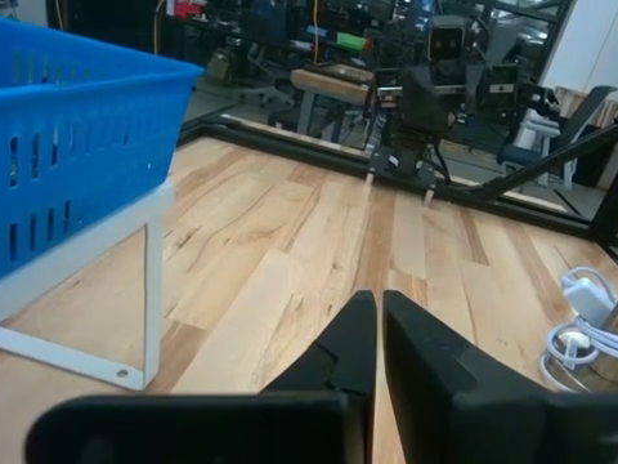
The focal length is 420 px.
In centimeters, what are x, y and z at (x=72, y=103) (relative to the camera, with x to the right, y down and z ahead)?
(-7.0, -3.8, 13.0)

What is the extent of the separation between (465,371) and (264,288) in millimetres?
337

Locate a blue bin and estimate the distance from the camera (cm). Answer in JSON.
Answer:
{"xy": [45, 155], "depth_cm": 12.8}

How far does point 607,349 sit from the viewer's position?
31.8 cm

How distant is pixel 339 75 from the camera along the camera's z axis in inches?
82.46

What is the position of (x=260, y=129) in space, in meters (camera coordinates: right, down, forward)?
(-0.093, -0.202, 0.837)

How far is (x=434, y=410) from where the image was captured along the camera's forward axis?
0.063 meters

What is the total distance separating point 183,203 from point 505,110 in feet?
1.380

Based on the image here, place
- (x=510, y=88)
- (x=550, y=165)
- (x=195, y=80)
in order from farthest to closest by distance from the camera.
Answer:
(x=550, y=165) → (x=510, y=88) → (x=195, y=80)

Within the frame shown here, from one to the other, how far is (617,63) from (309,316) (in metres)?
4.656

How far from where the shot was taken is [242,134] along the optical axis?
781mm

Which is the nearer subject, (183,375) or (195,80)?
(195,80)

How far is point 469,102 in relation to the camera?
0.493 m

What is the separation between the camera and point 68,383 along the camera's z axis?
26.5cm

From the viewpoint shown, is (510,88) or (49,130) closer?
(49,130)

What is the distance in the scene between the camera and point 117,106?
0.150 metres

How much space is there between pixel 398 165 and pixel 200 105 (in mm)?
3642

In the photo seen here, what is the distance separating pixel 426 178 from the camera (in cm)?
72.6
